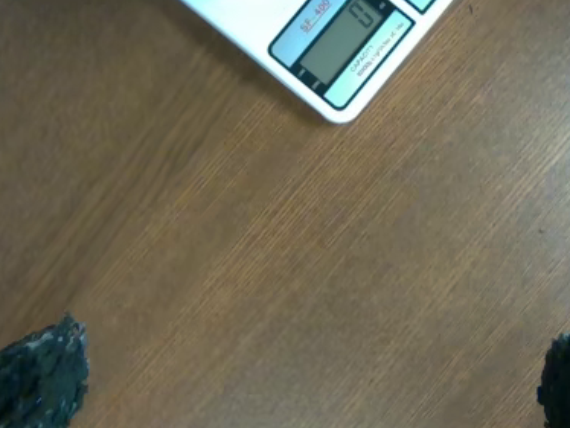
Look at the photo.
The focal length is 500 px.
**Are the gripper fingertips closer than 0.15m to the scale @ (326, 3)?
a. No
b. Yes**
a

